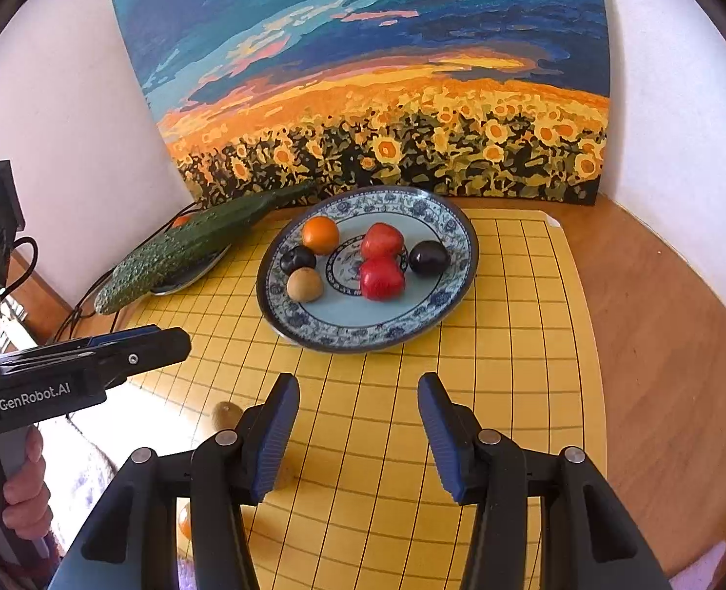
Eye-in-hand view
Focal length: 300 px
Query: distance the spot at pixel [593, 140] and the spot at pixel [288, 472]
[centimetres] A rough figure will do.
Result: 36 cm
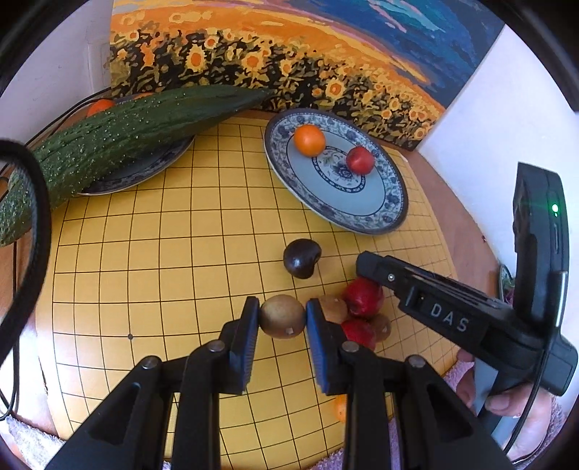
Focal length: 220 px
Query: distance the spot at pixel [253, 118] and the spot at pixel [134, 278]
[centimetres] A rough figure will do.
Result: 21 cm
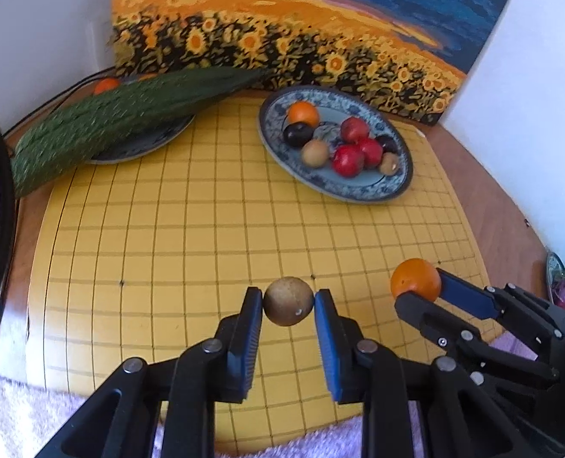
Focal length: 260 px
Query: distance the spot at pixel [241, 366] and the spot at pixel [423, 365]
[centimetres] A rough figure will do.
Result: 6 cm
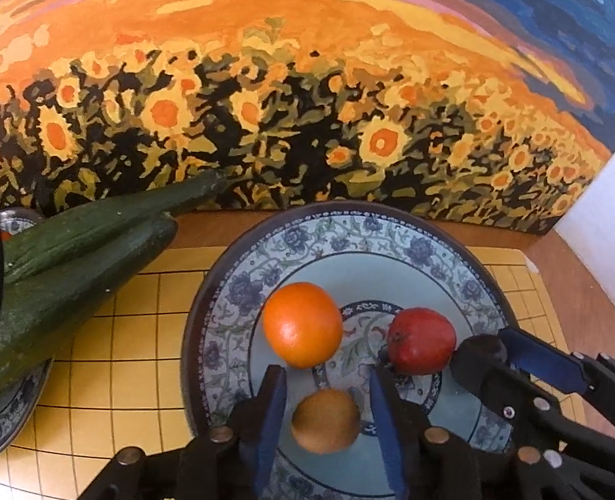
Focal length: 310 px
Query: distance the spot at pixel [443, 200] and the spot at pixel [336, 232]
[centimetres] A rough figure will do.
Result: 9 cm
